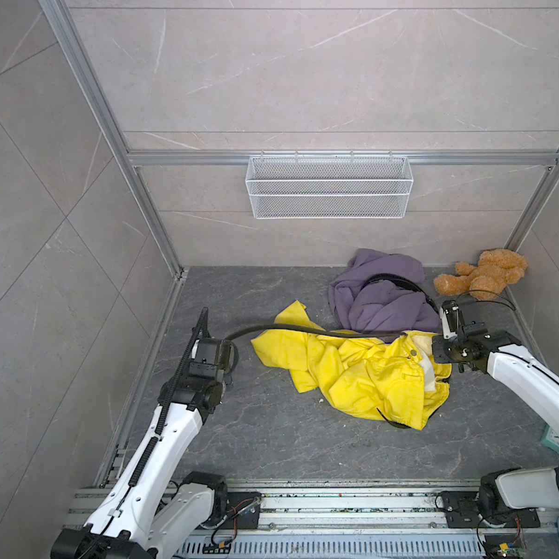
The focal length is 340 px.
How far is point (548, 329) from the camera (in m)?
1.008
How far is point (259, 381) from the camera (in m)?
0.956
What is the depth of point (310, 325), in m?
1.061
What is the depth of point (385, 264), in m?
1.220
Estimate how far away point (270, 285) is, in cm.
118.6
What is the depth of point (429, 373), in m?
0.849
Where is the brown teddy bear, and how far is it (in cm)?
(495, 270), 110.9 cm
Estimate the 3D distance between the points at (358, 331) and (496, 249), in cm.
59.5
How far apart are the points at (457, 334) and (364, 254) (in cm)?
55.6
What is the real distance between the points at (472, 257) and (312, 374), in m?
0.741
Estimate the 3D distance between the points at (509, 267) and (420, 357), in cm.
52.6
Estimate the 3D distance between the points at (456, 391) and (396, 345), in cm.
21.7
